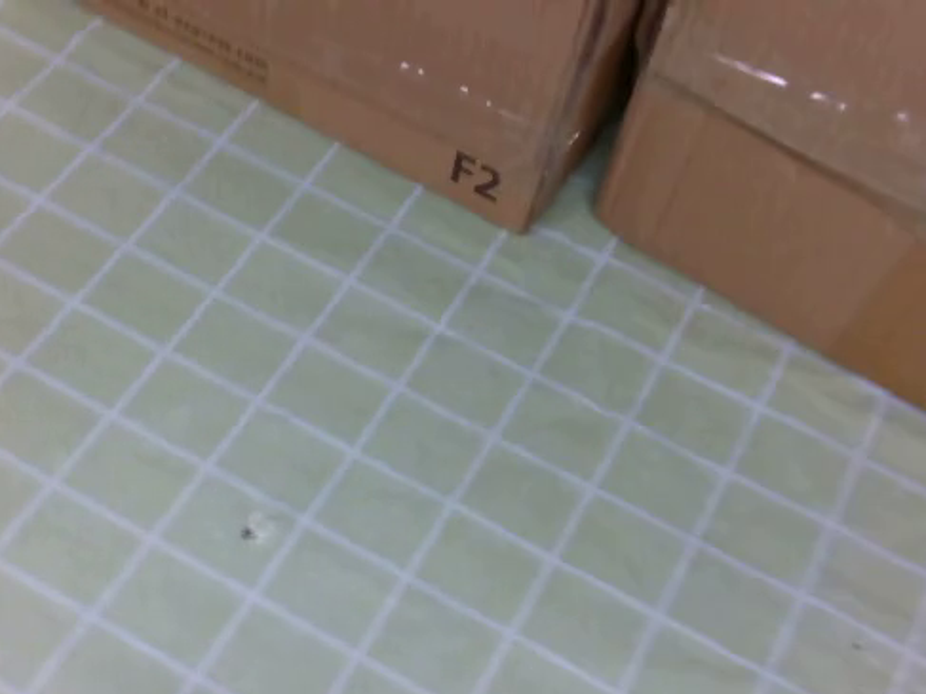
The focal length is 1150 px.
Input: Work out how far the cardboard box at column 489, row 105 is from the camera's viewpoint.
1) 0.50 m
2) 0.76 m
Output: 1)
